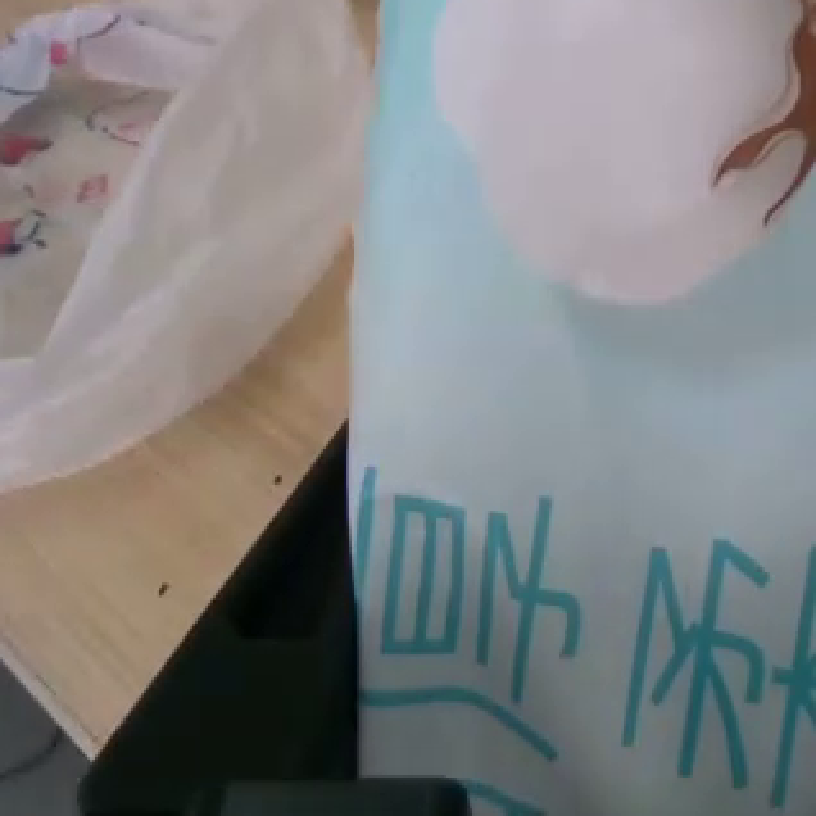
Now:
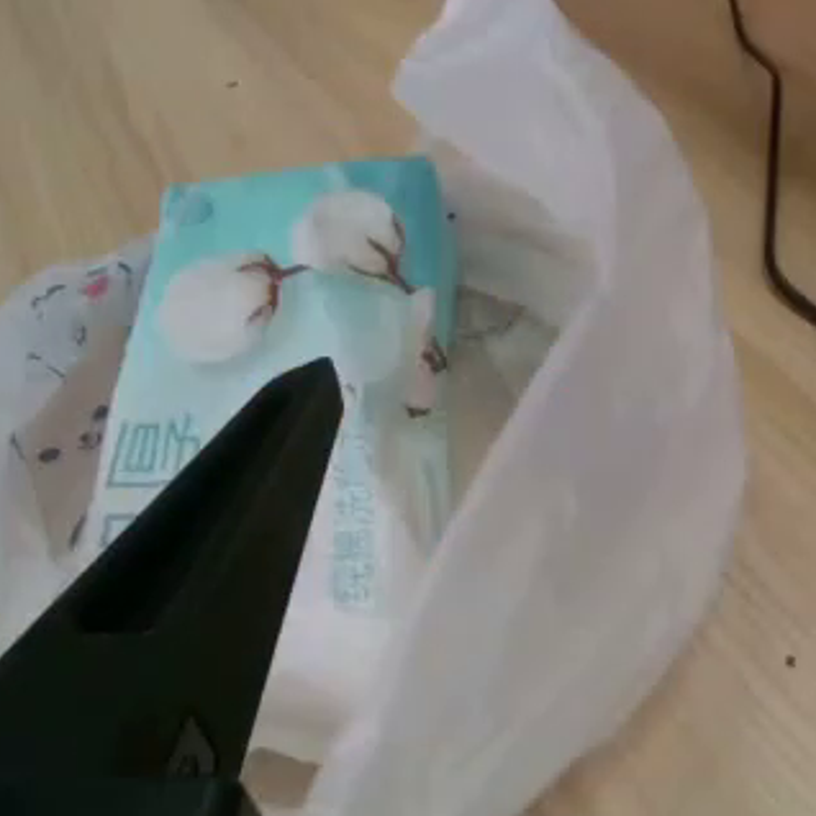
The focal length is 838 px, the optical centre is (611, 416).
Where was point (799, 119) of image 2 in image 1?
out of view
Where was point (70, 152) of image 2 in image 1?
out of view
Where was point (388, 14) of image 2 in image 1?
out of view
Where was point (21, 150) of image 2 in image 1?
out of view
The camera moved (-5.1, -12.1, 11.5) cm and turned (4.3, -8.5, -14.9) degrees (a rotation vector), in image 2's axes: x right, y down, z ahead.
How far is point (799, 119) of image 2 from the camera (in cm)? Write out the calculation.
Match in image 1: out of view, so can't triangulate
Depth: about 44.0 cm
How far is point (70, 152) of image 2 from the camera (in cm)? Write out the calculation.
Match in image 1: out of view, so can't triangulate
Depth: about 43.5 cm
